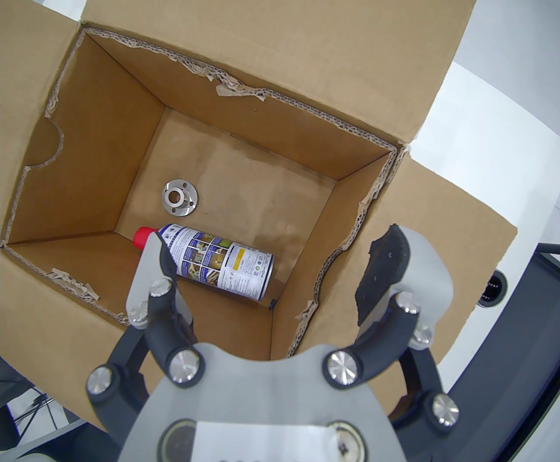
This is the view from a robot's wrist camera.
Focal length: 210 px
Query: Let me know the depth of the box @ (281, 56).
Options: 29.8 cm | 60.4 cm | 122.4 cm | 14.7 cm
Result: 14.7 cm
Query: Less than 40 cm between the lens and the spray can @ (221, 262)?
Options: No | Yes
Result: Yes
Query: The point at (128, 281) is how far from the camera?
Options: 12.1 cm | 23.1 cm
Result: 23.1 cm
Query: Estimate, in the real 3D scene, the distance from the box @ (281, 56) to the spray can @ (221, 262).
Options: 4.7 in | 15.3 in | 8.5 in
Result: 8.5 in
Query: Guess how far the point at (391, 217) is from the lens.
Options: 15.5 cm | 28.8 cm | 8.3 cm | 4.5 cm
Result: 15.5 cm
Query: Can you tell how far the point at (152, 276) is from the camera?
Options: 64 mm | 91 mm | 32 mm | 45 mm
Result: 91 mm
